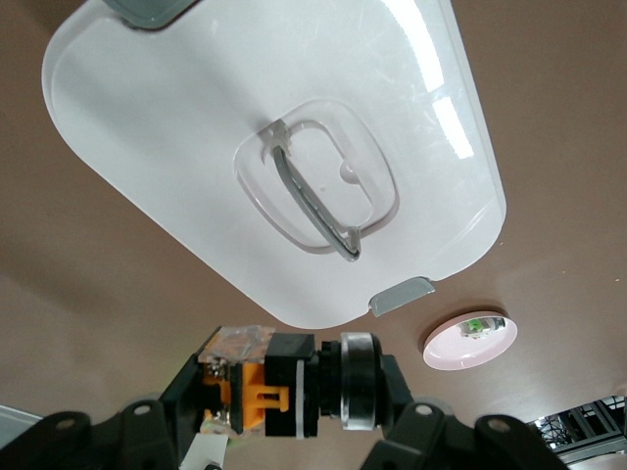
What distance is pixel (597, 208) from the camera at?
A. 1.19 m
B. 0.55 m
B. 0.55 m

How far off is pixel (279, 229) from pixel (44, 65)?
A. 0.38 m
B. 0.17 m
B. 0.17 m

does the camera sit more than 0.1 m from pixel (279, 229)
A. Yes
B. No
A. Yes

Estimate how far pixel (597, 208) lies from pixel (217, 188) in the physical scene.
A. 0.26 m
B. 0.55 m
B. 0.55 m

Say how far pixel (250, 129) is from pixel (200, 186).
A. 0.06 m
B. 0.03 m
A. 0.06 m

